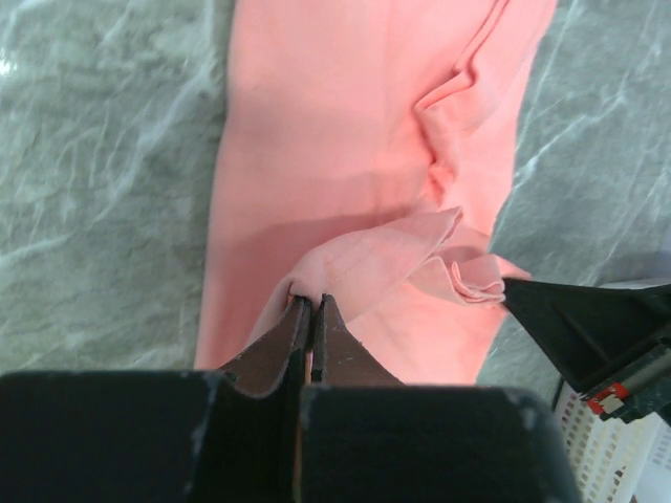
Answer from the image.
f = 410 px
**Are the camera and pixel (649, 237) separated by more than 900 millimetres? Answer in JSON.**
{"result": false}

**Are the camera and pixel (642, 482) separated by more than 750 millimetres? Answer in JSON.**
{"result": false}

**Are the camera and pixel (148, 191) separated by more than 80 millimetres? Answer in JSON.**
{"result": true}

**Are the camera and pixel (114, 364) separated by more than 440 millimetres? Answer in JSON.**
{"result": false}

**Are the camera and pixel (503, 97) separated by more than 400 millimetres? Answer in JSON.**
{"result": false}

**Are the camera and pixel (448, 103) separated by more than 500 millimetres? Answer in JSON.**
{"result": false}

